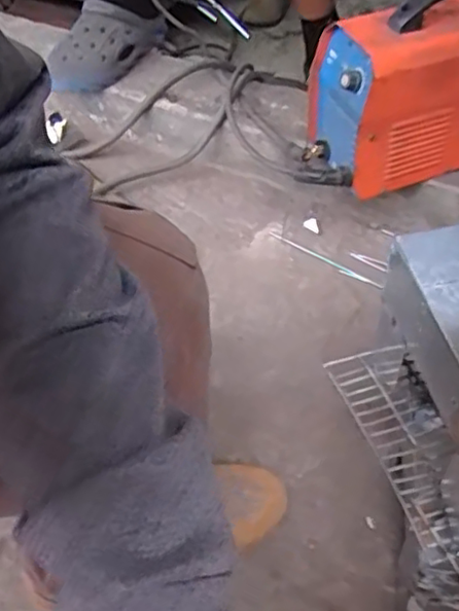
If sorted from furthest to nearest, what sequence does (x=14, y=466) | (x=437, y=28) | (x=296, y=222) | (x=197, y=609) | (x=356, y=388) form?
(x=296, y=222) > (x=437, y=28) > (x=356, y=388) > (x=14, y=466) > (x=197, y=609)

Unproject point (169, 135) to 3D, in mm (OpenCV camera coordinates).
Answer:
(-101, -293, 1129)

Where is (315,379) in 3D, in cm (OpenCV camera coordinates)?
(11.6, 9.9, 84.2)

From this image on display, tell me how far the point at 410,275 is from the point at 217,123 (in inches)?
25.93

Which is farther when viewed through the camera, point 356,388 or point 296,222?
point 296,222

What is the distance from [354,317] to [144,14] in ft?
2.331

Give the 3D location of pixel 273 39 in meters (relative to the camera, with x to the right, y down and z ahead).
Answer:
(0.141, -0.825, 2.024)

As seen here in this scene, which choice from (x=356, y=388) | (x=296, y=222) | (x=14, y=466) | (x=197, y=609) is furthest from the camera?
(x=296, y=222)

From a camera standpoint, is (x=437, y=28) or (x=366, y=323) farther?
(x=366, y=323)

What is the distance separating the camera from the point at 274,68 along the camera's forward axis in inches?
76.94

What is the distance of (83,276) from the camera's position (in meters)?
0.249

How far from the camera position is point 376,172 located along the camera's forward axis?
2.851 ft

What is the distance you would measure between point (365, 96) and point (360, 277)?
0.272 m

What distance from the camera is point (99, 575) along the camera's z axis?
0.199m

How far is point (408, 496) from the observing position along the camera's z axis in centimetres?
53.1

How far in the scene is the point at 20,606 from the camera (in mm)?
679

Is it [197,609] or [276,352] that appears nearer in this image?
[197,609]

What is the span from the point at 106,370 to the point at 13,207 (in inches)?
2.79

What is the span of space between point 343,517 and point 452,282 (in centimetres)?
30.7

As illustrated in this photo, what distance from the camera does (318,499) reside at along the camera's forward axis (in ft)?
2.356

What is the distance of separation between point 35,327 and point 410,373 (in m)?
0.465

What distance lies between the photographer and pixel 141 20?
1198mm

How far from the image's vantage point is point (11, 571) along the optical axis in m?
0.707
